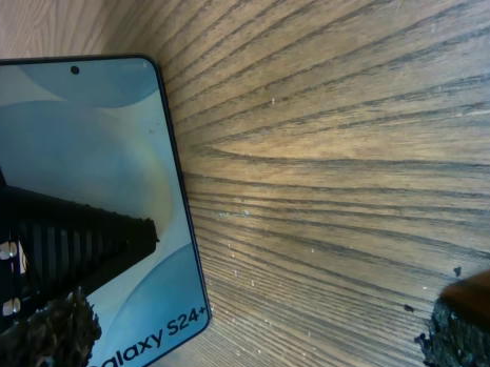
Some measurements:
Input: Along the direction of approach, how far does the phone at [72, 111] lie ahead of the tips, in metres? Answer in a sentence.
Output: The remaining forward travel before the fingers are even with the phone at [72, 111] is 0.072 metres.
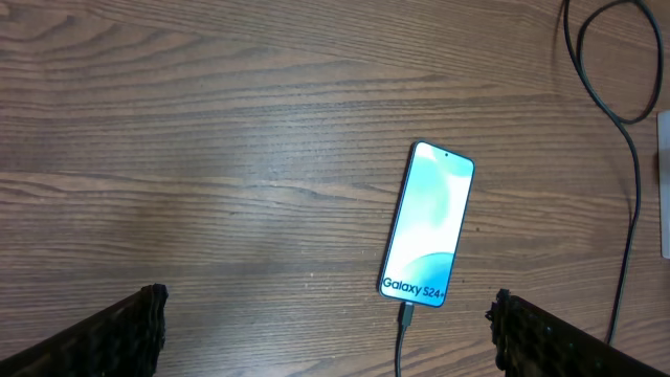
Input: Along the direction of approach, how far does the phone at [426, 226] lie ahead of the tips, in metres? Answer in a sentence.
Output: The remaining forward travel before the fingers are even with the phone at [426, 226] is 0.218 metres.
